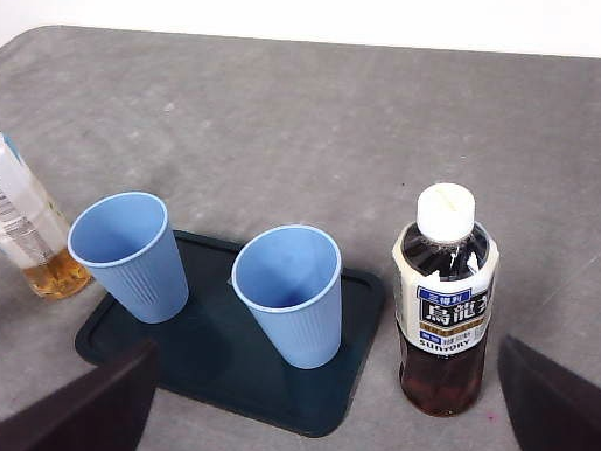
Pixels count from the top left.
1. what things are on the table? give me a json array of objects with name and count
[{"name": "blue cup", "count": 2}, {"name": "dark tray", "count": 1}, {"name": "bottle with white cap", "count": 1}, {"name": "container with amber liquid", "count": 1}]
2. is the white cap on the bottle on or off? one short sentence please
the white cap is on the bottle.
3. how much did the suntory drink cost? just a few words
can't tell from the photo
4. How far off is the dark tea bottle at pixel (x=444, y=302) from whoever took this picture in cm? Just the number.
29.5
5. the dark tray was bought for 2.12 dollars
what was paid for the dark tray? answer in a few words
2.12 dollars
